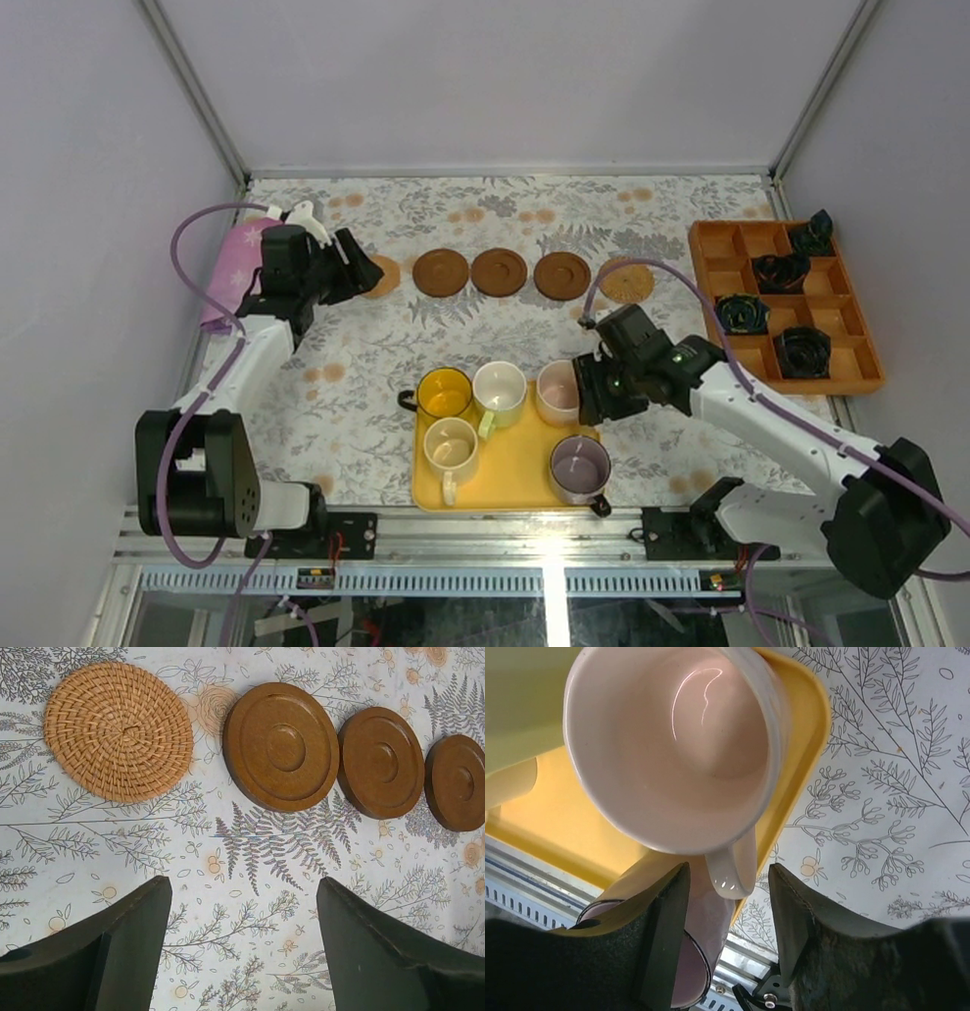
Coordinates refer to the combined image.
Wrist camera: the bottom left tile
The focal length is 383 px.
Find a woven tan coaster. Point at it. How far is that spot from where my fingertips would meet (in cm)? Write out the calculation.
Where the fingertips would meet: at (242, 884), depth ≈ 14.9 cm
Woven tan coaster: at (119, 730), depth ≈ 26.2 cm
Forward = object depth − fingertip depth = 26.2 − 14.9 = 11.3 cm
Right of the fingertips ≈ -8.8 cm
Down from the fingertips ≈ -9.2 cm
Total distance = √(forward² + right² + down²) = √(11.3² + (-8.8)² + (-9.2)²) = 17.0 cm
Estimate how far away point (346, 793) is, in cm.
35.4
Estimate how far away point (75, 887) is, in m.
0.25
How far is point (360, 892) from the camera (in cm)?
35.8
